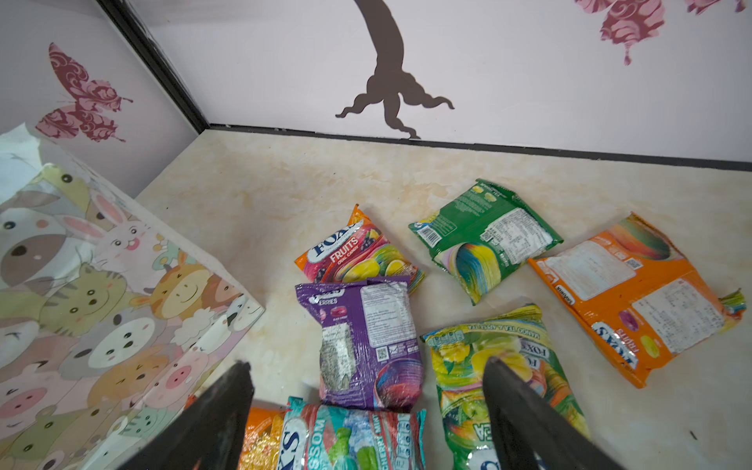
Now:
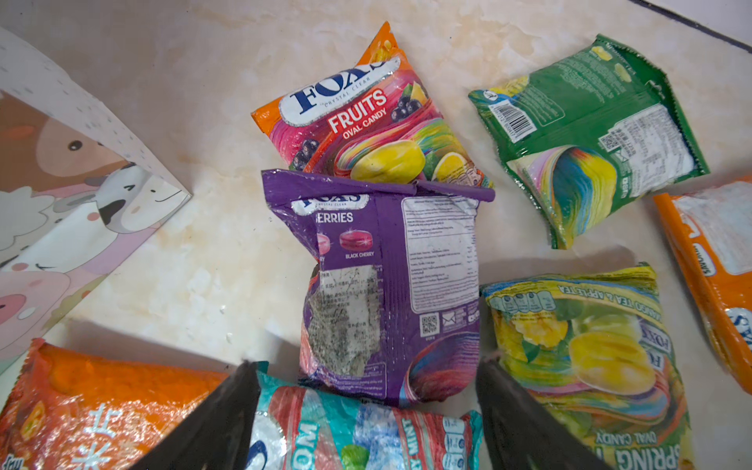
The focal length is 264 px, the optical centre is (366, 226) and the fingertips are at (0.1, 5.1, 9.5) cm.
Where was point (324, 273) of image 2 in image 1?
[323, 329]
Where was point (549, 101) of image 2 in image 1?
[448, 221]
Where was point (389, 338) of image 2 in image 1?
[360, 364]
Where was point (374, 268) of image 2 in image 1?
[348, 324]
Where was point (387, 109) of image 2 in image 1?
[358, 245]
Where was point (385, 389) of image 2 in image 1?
[364, 399]
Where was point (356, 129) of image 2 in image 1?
[344, 258]
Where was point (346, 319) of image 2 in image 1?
[336, 353]
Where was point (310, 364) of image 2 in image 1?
[323, 392]
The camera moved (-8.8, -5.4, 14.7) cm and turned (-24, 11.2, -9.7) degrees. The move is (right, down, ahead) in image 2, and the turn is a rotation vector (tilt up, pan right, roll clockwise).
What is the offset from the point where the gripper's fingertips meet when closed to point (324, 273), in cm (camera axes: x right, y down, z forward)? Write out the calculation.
Same point in image 1: (323, 329)
Lens distortion: small, but non-square pixels can throw off triangulation
Depth by eye ≈ 13.9 cm
Right of the camera ≈ -2.2 cm
Down from the camera ≈ 2.3 cm
Offset = (right, down, depth) - fingertips = (-2.2, 2.3, 13.9) - (0.1, 5.1, 9.5) = (-2.3, -2.8, 4.4) cm
Between the fingers? no
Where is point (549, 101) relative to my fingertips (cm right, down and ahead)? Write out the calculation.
Same point in image 1: (448, 221)
Lens distortion: small
With the camera's turn undone = (448, 221) rotated by (24, -11.2, 9.7) degrees = (408, 116)
Parallax in x = 408 - 549 = -141 px
Pixels from centre = 408 - 366 = 42 px
Depth = (focal length × move right - pixels from centre × move ahead) / parallax = (264 × (-8.8) - 42 × 14.7) / (-141) = (-2323.2 - 617.4) / (-141) = -2940.6 / (-141) = 20.9 cm
Right of the camera ≈ 14.6 cm
Down from the camera ≈ -9.2 cm
Offset = (right, down, depth) - fingertips = (14.6, -9.2, 20.9) - (0.1, 5.1, 9.5) = (14.5, -14.3, 11.4) cm
Between the fingers? no
